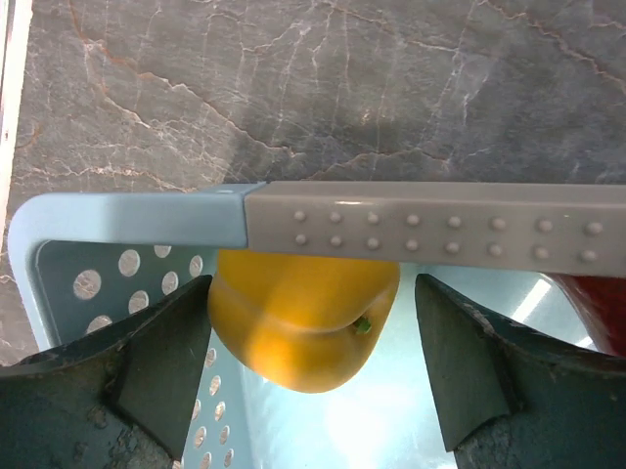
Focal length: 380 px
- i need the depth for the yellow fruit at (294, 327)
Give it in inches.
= 4.1
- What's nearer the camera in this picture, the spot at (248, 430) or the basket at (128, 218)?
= basket at (128, 218)
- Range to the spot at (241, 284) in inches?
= 4.3
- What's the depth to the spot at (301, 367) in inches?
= 4.3
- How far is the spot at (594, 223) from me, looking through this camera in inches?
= 2.1
